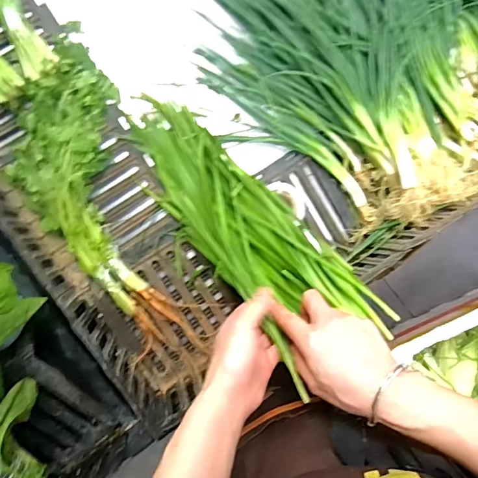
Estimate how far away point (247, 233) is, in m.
0.480
